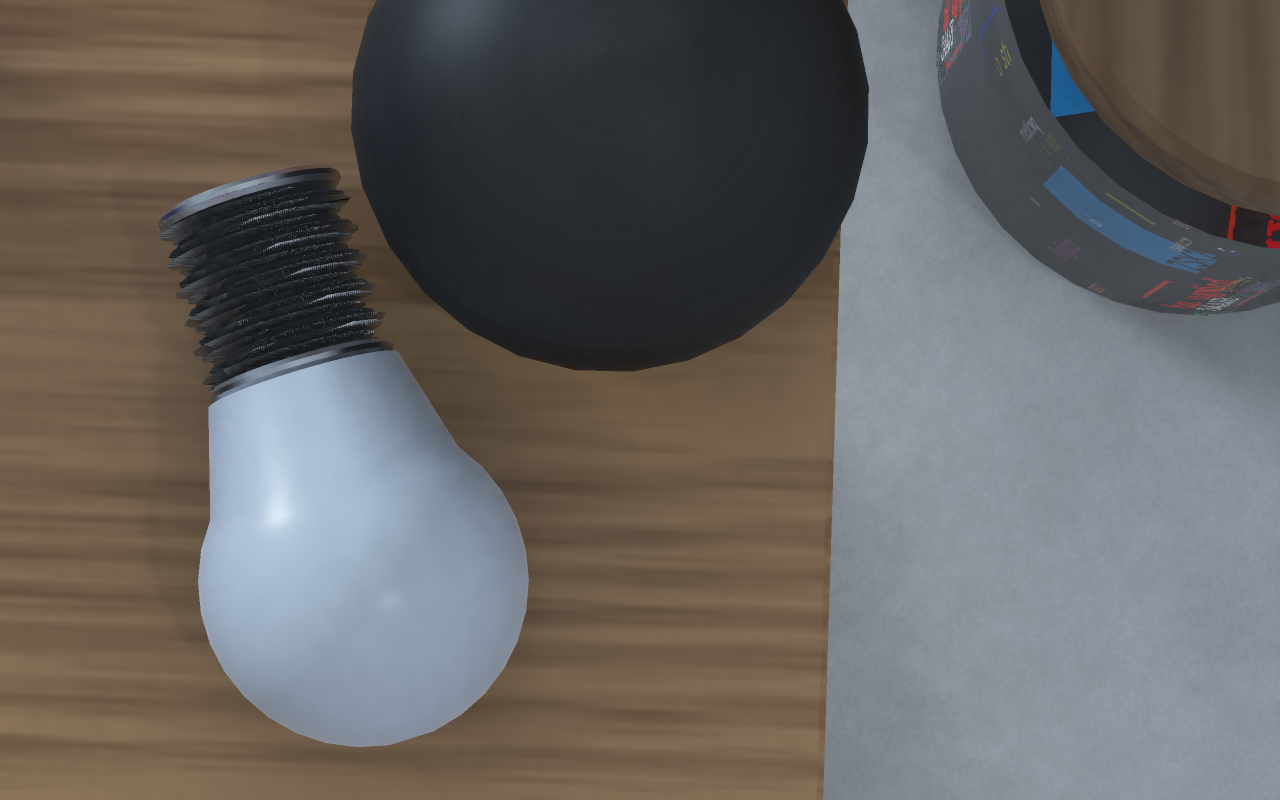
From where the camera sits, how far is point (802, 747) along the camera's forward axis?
0.44 m

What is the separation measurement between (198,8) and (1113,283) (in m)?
0.15

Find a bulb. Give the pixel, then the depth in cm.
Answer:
[333, 482], 40.1 cm

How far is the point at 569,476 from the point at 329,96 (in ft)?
0.21

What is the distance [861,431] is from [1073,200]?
7.1 centimetres

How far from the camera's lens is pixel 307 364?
1.337ft

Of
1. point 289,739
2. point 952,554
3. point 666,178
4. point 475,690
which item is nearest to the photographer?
point 666,178

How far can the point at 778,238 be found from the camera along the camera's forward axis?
0.39m

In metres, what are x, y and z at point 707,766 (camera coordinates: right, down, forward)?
(0.009, 0.050, 0.438)

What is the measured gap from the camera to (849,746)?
0.52 metres

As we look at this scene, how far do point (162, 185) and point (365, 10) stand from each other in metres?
0.04

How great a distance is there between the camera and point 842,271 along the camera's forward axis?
525 millimetres

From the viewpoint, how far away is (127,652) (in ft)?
1.44

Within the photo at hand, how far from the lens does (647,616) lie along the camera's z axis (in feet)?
1.44

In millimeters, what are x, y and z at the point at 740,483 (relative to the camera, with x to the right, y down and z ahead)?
(14, 12, 441)

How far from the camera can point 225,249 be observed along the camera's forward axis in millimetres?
413

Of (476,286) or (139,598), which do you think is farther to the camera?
(139,598)

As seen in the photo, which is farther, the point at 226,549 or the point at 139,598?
the point at 139,598
